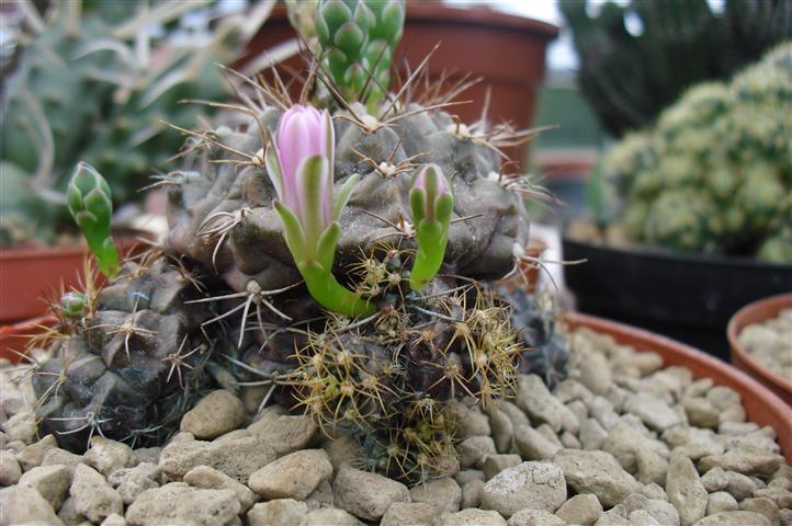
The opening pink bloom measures 0.7 cm across.
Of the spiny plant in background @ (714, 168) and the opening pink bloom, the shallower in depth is the opening pink bloom.
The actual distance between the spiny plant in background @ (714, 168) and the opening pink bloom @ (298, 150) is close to 19.0 cm.
